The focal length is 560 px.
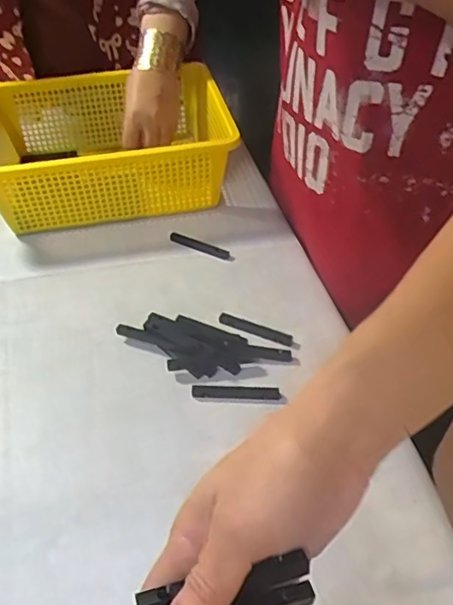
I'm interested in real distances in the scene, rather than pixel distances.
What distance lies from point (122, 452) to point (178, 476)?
0.163ft

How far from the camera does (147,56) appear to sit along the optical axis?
2.287ft

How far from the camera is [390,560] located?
38.8cm

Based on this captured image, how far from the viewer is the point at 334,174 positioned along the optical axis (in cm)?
50.0

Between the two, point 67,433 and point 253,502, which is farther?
point 67,433

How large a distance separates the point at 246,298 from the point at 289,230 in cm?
13.0

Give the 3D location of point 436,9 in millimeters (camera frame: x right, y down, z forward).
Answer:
(148, -206, 393)

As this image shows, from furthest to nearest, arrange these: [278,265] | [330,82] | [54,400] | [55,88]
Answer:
[55,88] > [278,265] > [54,400] > [330,82]

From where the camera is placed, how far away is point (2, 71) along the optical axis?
0.850m

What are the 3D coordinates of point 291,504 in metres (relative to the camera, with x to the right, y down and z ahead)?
(0.026, 0.080, 0.221)

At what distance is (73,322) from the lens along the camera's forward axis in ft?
1.824

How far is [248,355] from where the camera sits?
516 millimetres

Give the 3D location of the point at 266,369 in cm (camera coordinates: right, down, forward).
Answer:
(3.6, 6.1, 51.3)

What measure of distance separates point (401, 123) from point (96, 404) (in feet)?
1.128

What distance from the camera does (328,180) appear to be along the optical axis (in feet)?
1.677

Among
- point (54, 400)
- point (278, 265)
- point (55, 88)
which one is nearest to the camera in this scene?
point (54, 400)

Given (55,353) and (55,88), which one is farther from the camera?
(55,88)

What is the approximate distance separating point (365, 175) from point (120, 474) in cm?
31.7

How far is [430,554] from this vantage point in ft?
1.285

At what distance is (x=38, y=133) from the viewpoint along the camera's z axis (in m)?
0.841

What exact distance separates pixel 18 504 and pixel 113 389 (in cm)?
12.0

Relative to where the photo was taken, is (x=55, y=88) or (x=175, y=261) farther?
(x=55, y=88)

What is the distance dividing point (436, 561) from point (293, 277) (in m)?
0.307
